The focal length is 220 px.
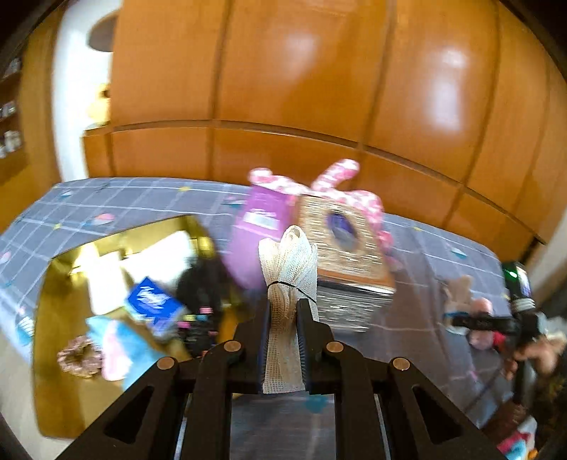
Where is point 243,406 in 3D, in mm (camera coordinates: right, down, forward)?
(-39, 162, 176)

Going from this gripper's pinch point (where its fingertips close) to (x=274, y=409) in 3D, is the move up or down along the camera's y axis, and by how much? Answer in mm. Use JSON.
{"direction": "down", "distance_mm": 131}

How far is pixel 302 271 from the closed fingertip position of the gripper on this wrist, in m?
0.024

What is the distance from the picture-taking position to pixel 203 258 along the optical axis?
0.283 m

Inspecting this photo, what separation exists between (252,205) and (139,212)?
307 millimetres

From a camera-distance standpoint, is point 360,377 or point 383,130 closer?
point 360,377

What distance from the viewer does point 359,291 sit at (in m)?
0.199

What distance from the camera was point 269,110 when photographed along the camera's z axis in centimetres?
45.3

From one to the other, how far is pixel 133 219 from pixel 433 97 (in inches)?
31.09

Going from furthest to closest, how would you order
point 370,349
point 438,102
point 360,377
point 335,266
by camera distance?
point 438,102 > point 370,349 > point 335,266 > point 360,377

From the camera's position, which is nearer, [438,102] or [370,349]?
[370,349]

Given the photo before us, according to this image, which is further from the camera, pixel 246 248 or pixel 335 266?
pixel 246 248

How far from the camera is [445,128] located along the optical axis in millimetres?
410

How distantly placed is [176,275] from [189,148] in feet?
1.358

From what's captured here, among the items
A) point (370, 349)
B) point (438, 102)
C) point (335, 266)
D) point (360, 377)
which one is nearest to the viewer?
point (360, 377)

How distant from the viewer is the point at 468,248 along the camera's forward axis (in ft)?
1.757

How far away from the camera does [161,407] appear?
4.4 cm

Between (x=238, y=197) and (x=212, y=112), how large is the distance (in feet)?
0.801

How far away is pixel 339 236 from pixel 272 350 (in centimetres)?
16.7

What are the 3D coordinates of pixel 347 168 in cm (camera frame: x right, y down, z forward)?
(12.2, -14.6, 37.1)

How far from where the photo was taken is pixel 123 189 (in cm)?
47.2

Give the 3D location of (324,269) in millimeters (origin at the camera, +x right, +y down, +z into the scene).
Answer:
(39, 21, 200)

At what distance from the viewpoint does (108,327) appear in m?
0.157

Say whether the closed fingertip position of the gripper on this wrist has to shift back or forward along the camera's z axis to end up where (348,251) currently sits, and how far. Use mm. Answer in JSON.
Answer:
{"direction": "forward", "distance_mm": 94}

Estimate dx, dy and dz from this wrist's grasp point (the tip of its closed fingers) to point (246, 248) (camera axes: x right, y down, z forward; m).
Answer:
(-0.040, -0.033, 0.118)

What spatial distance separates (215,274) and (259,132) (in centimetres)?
39.5

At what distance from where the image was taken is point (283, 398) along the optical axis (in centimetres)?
18.6
